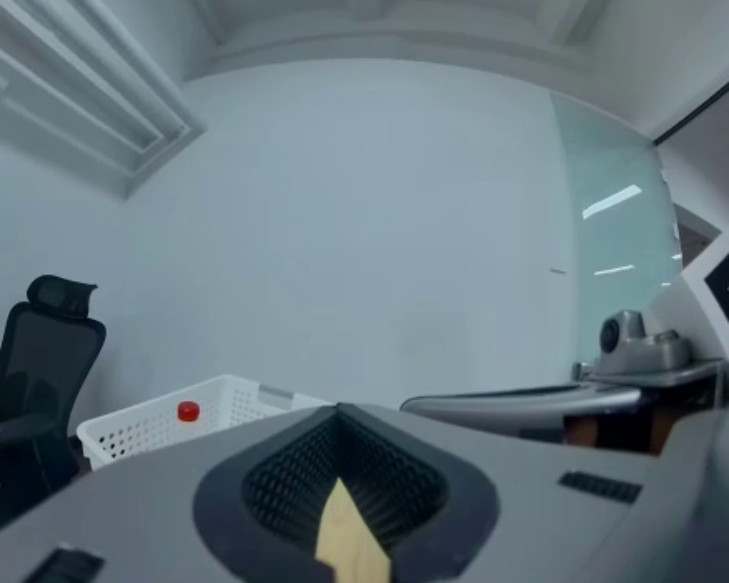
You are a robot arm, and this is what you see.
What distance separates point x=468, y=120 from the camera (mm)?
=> 1085 mm
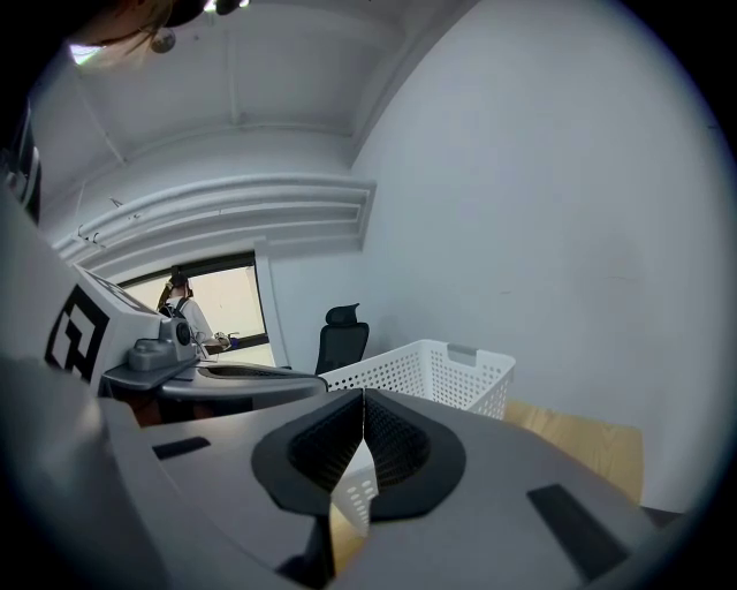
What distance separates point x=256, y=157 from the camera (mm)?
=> 1294 mm
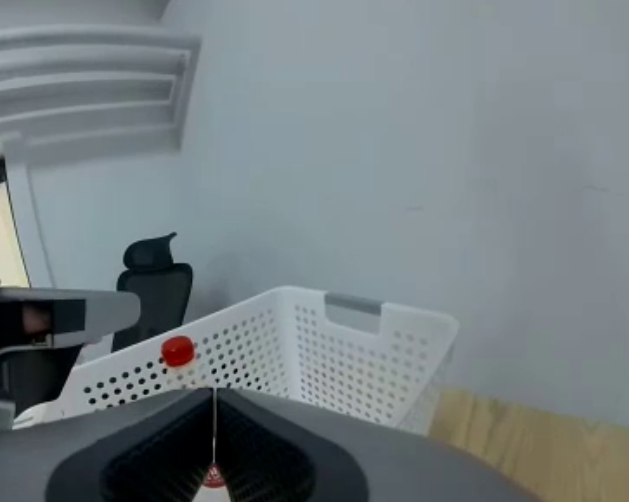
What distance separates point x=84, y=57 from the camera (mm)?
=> 746 mm
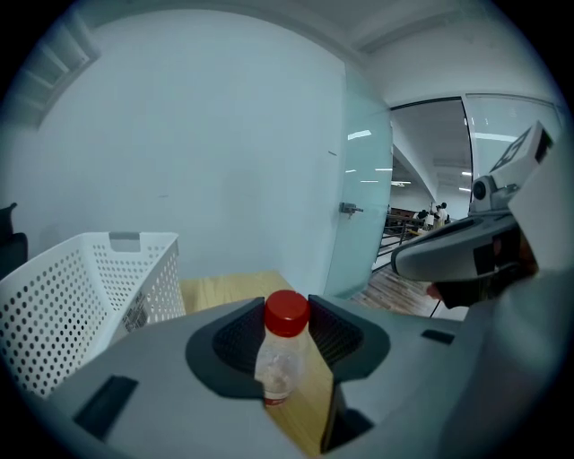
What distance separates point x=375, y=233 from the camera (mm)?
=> 1382 mm
